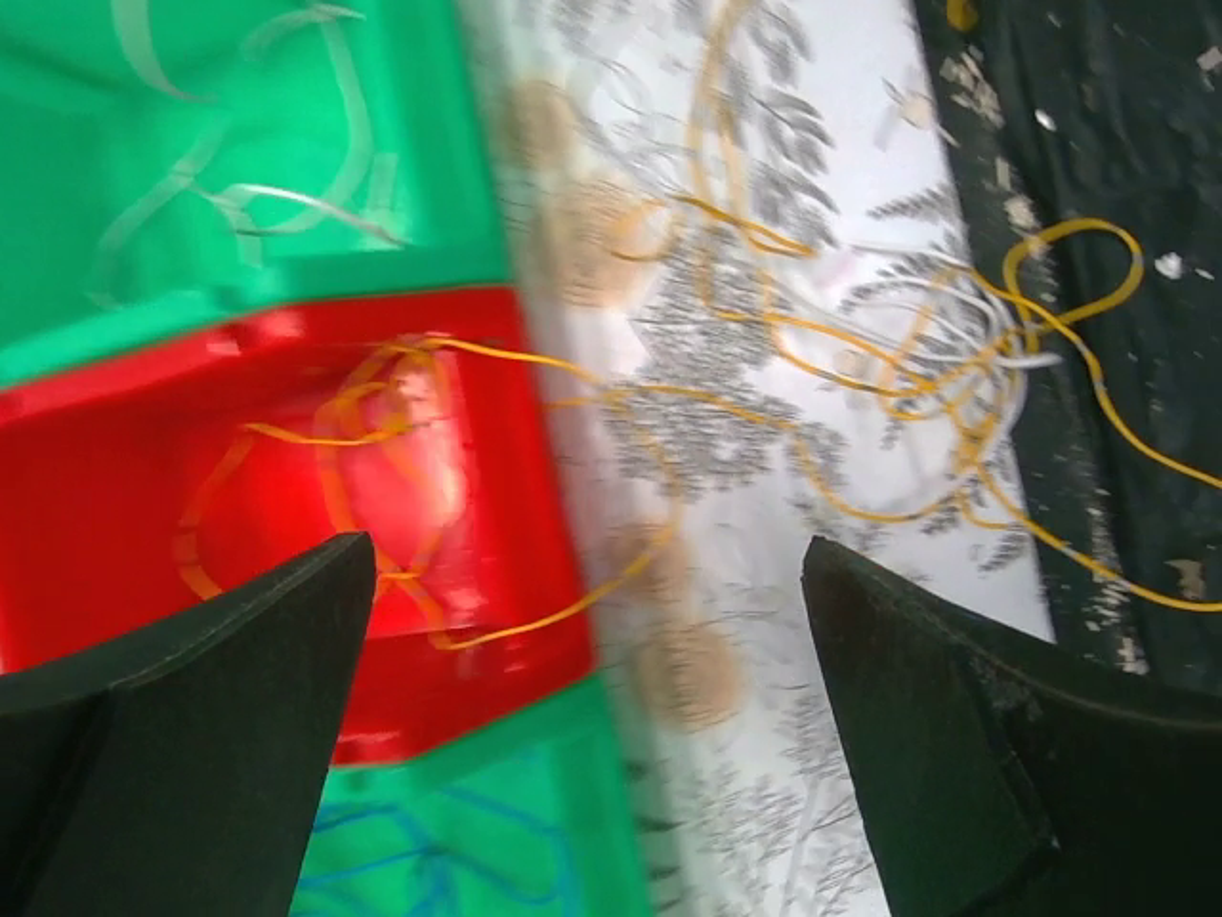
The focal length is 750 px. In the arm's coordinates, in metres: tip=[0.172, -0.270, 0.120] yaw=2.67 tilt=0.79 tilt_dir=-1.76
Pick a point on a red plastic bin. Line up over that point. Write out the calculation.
Red plastic bin: pixel (111, 444)
Going straight down, the gripper lands at: (677, 485)
Error right in the image ≈ -0.198 m
Error up in the image ≈ 0.011 m
Image right, in the arm's axes = (cos(yaw), sin(yaw)) = (cos(2.67), sin(2.67)) = (-0.891, 0.454)
Image up, in the arm's axes = (-sin(yaw), cos(yaw)) = (-0.454, -0.891)
Move = error right × image right + error up × image up = -0.198 × (-0.891, 0.454) + 0.011 × (-0.454, -0.891) = (0.171, -0.100) m
Target = tip + move = (0.172, -0.270) + (0.171, -0.100) = (0.343, -0.370) m
Distance to move = √(0.171² + (-0.100)²) = 0.198 m
Lined up already (within 0.02 m)? 0.198 ≥ 0.02, so no
